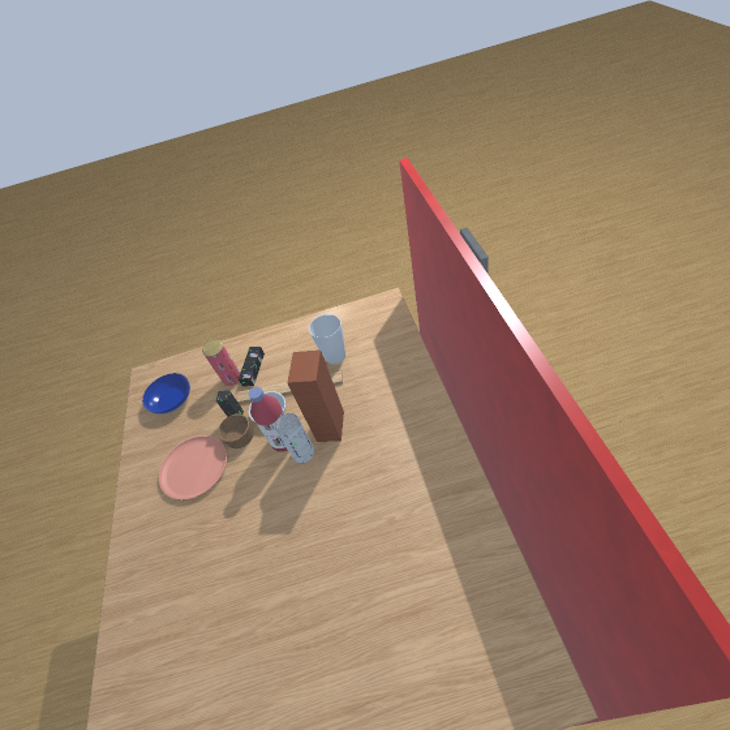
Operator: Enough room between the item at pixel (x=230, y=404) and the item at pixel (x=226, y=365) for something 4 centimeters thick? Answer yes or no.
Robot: yes
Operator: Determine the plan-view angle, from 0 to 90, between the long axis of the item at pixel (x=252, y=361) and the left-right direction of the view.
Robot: around 84 degrees
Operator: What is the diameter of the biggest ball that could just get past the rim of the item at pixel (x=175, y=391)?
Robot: around 12 centimeters
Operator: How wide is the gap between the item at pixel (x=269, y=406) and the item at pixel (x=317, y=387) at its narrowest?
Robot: around 5 centimeters
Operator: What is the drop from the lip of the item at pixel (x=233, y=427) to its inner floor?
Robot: around 3 centimeters
